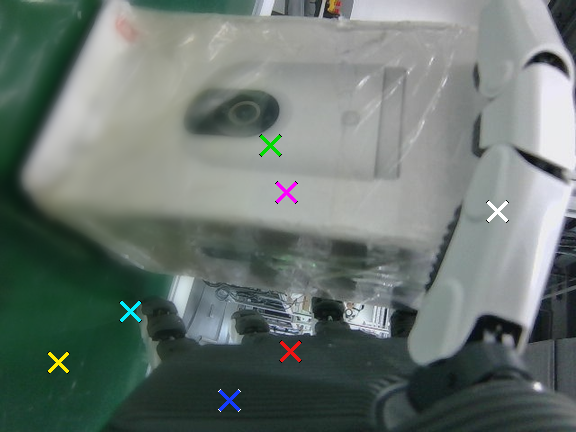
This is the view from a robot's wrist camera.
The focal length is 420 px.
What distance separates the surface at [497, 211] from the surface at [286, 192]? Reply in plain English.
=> About 6.7 cm, straight-line.
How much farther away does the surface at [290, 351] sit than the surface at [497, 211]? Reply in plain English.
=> About 2.0 cm.
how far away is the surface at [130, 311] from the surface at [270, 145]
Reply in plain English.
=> 13.6 cm or so.
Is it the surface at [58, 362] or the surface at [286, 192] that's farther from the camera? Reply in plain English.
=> It would be the surface at [58, 362].
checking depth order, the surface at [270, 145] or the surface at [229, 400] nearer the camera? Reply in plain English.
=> The surface at [229, 400], I think.
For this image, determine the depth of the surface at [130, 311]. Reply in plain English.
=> 22.6 cm from the camera.
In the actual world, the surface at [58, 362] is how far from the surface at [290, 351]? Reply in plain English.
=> That's roughly 11.7 cm.
